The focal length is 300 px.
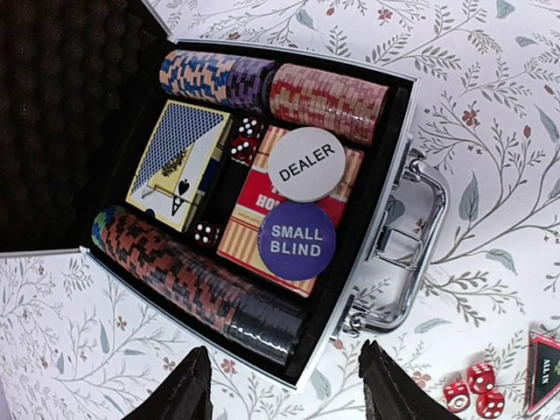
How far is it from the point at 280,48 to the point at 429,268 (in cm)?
17.7

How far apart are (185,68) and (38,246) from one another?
0.568 feet

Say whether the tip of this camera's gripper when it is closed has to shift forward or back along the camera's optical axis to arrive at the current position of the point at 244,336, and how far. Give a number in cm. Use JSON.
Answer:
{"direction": "forward", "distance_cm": 6.3}

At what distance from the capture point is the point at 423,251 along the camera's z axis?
16.6 cm

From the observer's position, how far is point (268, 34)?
0.235 meters

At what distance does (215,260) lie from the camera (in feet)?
0.627

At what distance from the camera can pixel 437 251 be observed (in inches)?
6.75

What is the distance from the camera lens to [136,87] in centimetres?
21.2

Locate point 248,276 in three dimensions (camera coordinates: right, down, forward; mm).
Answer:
(-20, 43, 181)

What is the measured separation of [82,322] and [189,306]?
0.186 meters

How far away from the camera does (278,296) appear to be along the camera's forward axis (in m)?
0.169

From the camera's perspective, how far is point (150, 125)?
0.221 m

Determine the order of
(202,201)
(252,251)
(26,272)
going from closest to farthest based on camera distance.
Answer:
(252,251) < (202,201) < (26,272)

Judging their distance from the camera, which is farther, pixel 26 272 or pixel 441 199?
pixel 26 272

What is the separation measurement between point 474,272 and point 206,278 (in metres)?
0.170

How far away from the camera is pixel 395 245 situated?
18.0 centimetres

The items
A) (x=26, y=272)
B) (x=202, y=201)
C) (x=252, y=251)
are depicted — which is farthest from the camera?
(x=26, y=272)

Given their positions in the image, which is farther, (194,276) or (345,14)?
(345,14)

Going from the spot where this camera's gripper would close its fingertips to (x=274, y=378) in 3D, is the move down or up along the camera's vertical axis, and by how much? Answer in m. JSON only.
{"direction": "down", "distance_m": 0.047}

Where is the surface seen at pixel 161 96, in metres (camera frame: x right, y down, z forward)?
(-0.098, -0.091, 0.219)

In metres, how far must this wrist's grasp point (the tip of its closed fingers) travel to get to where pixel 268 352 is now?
0.067

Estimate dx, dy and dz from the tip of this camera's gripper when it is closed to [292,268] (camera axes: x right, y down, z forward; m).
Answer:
(0.005, -0.018, 0.074)

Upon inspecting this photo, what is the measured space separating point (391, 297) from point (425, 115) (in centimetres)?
12.6

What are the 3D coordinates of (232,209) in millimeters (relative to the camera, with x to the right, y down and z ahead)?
(-35, 1, 209)

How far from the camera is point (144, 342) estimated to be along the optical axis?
224 mm

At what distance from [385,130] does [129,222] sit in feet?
0.600

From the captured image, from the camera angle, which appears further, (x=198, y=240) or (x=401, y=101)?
(x=198, y=240)
